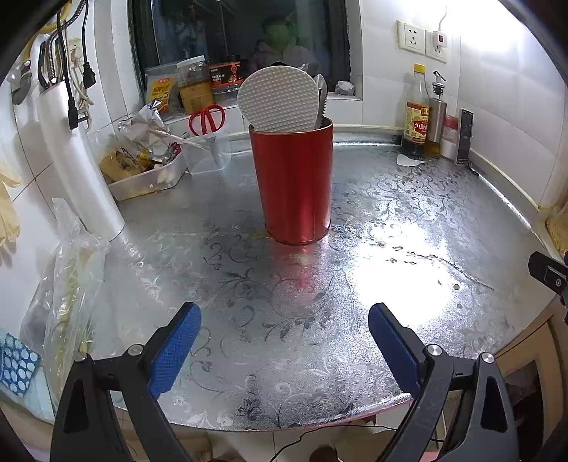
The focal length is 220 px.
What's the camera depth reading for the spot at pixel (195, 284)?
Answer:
0.242 m
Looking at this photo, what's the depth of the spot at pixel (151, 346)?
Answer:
0.071 m
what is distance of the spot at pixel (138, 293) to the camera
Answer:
0.235 m
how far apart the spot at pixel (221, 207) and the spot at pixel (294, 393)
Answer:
0.288 m
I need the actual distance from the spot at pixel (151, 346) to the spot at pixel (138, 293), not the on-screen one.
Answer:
0.214 m
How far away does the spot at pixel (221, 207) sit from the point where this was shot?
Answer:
0.345 m
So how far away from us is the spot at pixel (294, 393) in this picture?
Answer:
0.153 m
